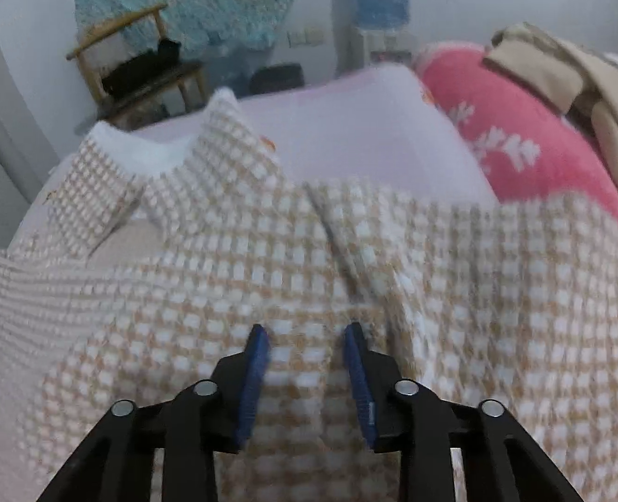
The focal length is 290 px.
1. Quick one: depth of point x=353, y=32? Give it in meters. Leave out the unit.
1.061
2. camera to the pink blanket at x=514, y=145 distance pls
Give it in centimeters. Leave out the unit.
17.8
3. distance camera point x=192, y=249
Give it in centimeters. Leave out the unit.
16.4
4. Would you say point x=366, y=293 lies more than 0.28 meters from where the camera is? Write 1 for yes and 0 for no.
0
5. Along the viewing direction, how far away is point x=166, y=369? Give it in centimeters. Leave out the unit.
11.7
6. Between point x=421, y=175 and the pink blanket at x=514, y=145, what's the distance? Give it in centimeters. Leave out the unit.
10.2
